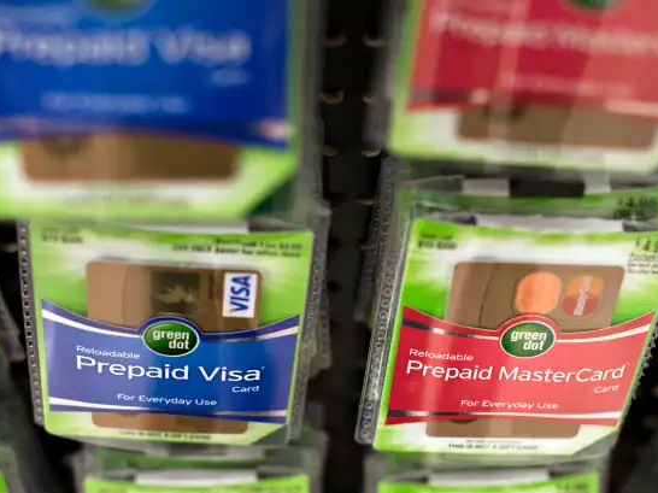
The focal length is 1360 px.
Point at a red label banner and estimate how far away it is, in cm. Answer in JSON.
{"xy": [510, 377], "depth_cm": 44.9}
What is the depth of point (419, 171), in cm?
42.8
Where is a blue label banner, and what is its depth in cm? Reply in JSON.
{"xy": [168, 374], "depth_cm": 44.5}
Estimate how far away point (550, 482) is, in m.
0.504
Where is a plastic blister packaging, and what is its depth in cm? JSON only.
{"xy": [515, 316], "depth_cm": 43.5}
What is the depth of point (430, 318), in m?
0.434
